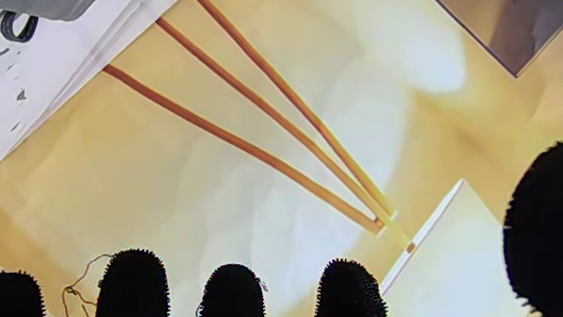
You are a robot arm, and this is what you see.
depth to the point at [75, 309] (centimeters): 47.1
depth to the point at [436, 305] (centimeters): 60.9
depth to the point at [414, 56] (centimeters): 72.0
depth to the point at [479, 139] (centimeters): 71.3
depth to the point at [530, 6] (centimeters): 83.2
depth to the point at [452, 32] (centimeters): 76.0
